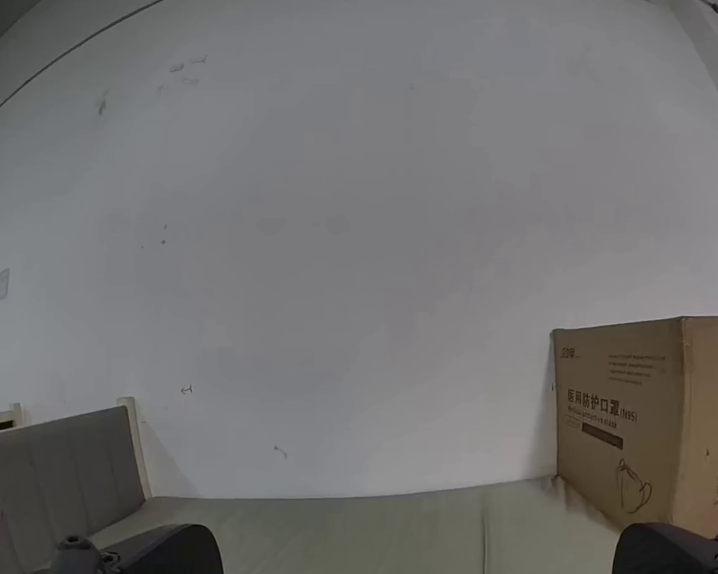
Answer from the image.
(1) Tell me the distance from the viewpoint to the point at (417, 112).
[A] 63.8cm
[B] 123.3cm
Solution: B
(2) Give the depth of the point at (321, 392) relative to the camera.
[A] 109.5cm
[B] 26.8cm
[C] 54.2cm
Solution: A
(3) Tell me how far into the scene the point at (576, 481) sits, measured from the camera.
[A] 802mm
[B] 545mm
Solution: A
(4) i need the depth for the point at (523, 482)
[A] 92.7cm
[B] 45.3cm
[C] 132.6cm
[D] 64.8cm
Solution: A
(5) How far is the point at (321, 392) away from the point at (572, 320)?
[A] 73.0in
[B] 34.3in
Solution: B
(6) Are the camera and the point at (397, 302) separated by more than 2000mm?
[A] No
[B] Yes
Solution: A
